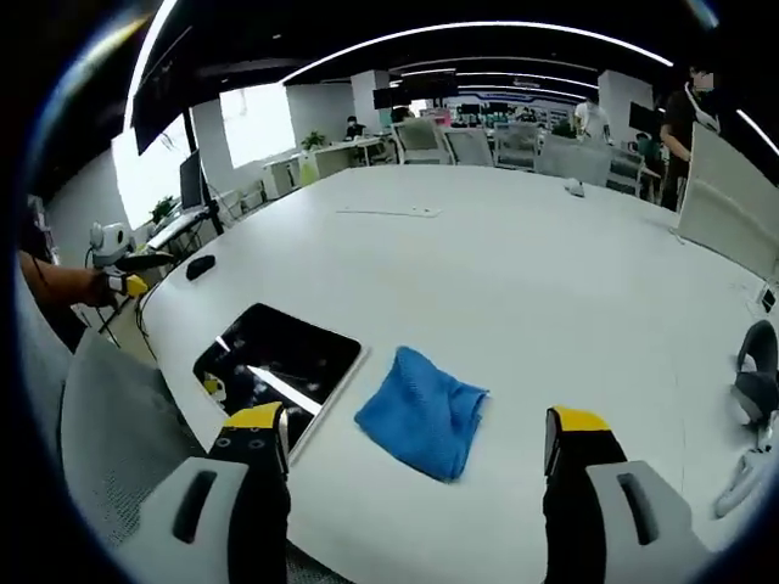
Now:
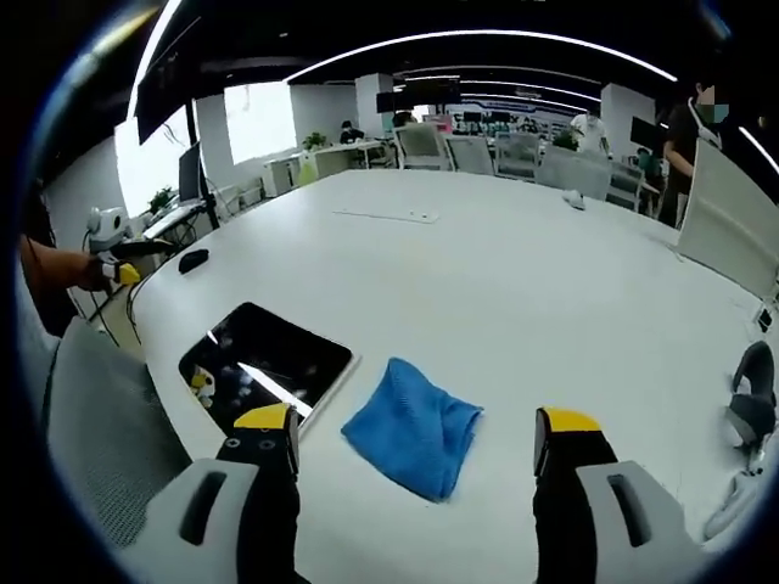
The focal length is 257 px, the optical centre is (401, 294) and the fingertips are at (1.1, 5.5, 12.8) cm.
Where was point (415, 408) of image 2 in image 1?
[424, 393]
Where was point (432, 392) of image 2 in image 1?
[440, 377]
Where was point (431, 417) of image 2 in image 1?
[439, 401]
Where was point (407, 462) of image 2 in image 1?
[417, 445]
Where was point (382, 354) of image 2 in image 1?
[390, 344]
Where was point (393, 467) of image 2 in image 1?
[405, 451]
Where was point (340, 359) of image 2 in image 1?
[350, 352]
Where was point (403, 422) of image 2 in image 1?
[413, 407]
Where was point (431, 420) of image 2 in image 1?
[439, 404]
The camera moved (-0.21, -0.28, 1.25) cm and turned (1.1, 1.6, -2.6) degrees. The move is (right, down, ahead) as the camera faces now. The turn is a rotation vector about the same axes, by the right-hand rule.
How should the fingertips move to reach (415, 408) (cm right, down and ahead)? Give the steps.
Same point in image 1: (424, 393)
Lens distortion: small
Without the rotation = (424, 393) rotated by (-1.1, -1.6, 2.6) degrees = (412, 399)
Shift in y = 399 − 408 = -9 px, too small to triangulate
Estimated depth ≈ 18.9 cm
Right of the camera ≈ 1.1 cm
Down from the camera ≈ 9.0 cm
Offset = (right, down, depth) − fingertips = (1.1, 9.0, 18.9) − (1.1, 5.5, 12.8) = (0.0, 3.5, 6.1) cm
If I closed now, would that point be between the fingertips? no
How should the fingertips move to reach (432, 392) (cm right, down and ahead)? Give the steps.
Same point in image 1: (440, 377)
Lens distortion: small
Without the rotation = (440, 377) rotated by (-1.1, -1.6, 2.6) degrees = (429, 384)
Shift in y = 384 − 392 = -8 px, too small to triangulate
Estimated depth ≈ 20.3 cm
Right of the camera ≈ 2.6 cm
Down from the camera ≈ 8.2 cm
Offset = (right, down, depth) − fingertips = (2.6, 8.2, 20.3) − (1.1, 5.5, 12.8) = (1.5, 2.7, 7.5) cm
If I closed now, would that point be between the fingertips? no
